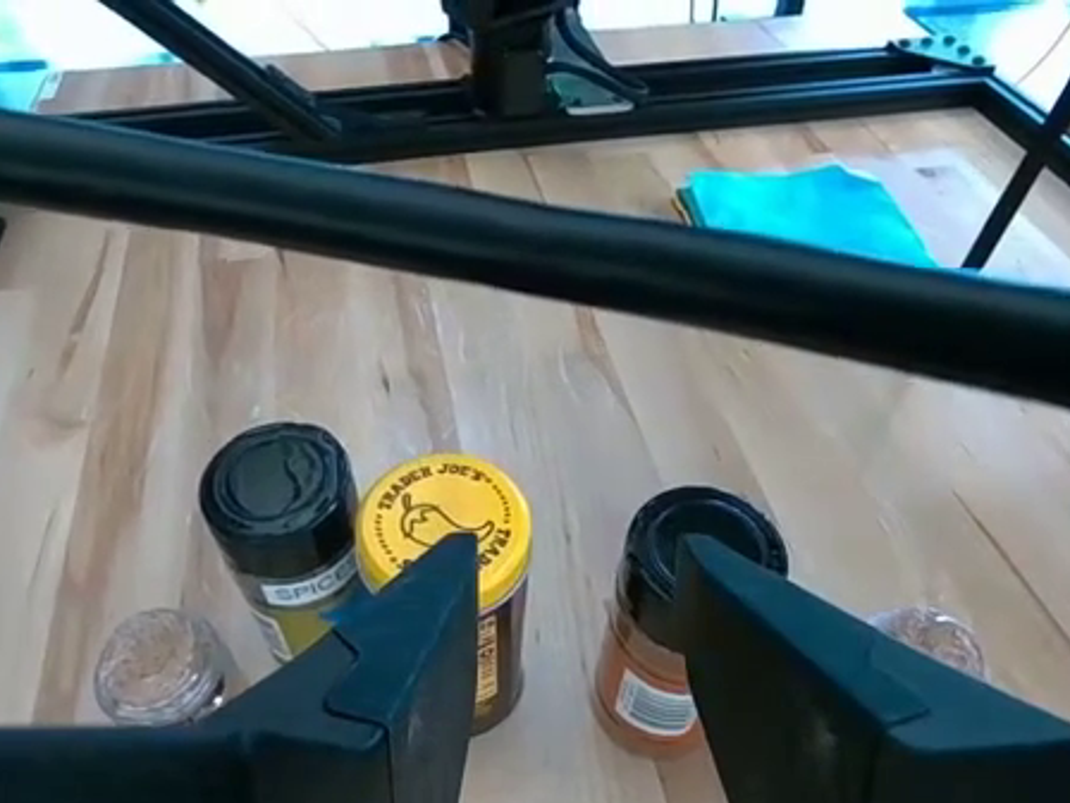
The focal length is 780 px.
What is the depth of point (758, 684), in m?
0.08
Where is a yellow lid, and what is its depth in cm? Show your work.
Pixel: (443, 493)
Opposite edges: (359, 512), (528, 541)
Size in pixels = sqrt((528 - 359)**2 + (541 - 512)**2) = 171 px
Real size ~ 4.7 cm
Depth = focal length * real size / size in pixels = 780 * 4.7 / 171 = 21.4 cm
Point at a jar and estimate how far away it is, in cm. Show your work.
Pixel: (280, 488)
Opposite edges: (230, 564), (356, 501)
Size in pixels = sqrt((356 - 230)**2 + (564 - 501)**2) = 141 px
Real size ~ 4.1 cm
Depth = focal length * real size / size in pixels = 780 * 4.1 / 141 = 22.7 cm
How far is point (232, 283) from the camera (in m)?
0.45
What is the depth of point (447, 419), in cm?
38.4
